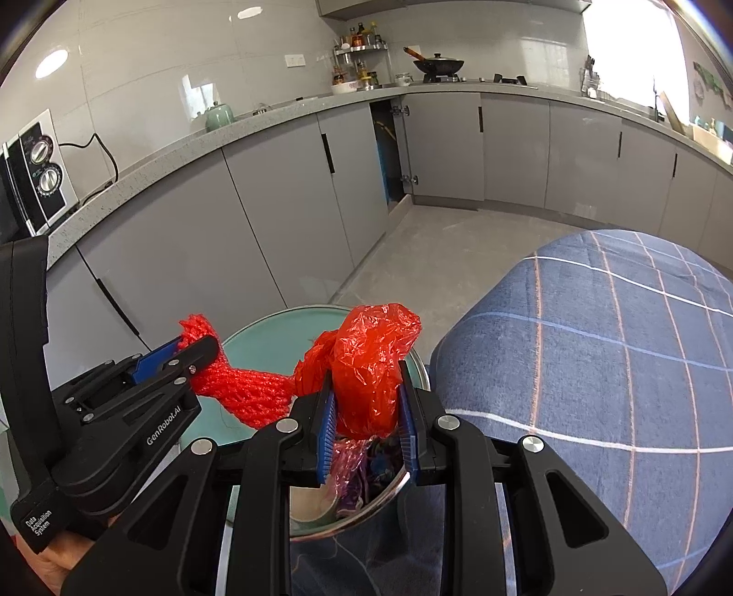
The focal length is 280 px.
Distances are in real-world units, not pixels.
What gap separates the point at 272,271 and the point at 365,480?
66.7 centimetres

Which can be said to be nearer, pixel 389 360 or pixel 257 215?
pixel 389 360

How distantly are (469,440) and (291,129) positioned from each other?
0.865m

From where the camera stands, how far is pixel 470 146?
132.7 cm

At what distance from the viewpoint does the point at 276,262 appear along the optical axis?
2.631 ft

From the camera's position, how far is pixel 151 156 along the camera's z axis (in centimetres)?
77.1

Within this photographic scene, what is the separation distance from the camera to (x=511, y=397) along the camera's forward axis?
153 millimetres

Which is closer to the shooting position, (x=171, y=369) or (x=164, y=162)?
(x=171, y=369)

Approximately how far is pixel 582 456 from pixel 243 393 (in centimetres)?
21.7

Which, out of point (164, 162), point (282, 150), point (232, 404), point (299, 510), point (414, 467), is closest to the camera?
point (414, 467)

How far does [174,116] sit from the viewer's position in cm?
78.6

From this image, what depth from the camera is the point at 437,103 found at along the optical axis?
1.232 m

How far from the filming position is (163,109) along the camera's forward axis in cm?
72.8

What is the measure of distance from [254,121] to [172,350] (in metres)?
0.636

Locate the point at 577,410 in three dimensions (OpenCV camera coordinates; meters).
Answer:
(0.141, 0.071, 0.135)

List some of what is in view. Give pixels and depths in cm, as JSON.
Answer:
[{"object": "crumpled red plastic bag", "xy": [366, 366], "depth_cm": 9.9}, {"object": "blue checked cloth", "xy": [595, 366], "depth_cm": 15.3}]

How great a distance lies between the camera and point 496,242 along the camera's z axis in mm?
1335

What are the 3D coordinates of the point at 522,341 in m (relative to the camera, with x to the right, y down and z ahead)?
(0.118, 0.030, 0.184)
